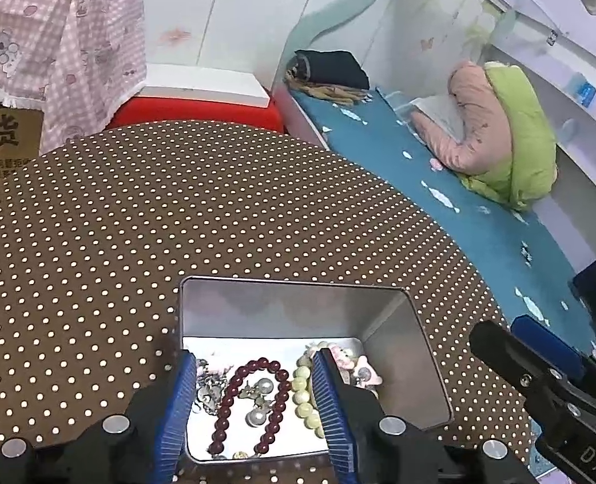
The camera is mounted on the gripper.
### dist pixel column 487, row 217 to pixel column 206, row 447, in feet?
4.5 feet

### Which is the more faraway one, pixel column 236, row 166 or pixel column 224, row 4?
Pixel column 224, row 4

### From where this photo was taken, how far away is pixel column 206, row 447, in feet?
0.6 feet

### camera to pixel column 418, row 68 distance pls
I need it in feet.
5.7 feet

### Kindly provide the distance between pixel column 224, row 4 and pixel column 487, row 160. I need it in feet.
4.2 feet

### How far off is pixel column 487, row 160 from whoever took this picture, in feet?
4.3 feet

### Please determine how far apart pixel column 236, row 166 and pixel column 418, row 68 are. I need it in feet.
5.9 feet

